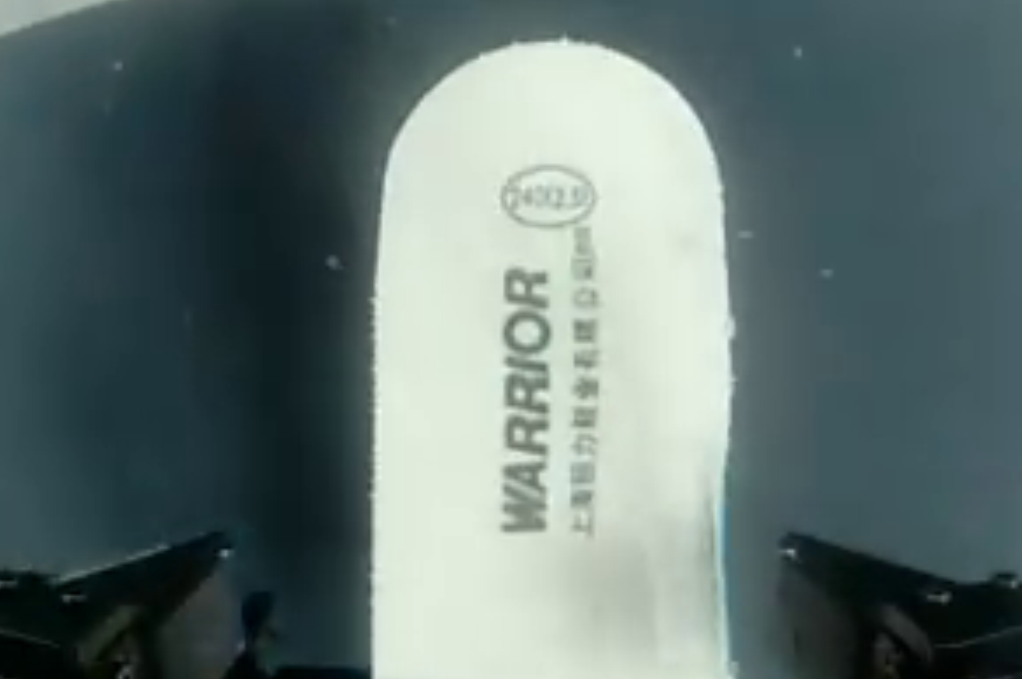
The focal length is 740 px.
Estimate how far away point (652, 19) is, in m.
0.275
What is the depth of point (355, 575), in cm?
34.0
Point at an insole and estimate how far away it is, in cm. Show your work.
Position in the image: (554, 260)
Edge pixels: (376, 526), (719, 515)
Size in the image = √((719 − 376)² + (526 − 515)²) = 343 px
True size ≈ 6.6 cm
Depth = focal length × true size / size in the image = 740 × 6.6 / 343 = 14.2 cm
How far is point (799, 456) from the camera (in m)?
0.296
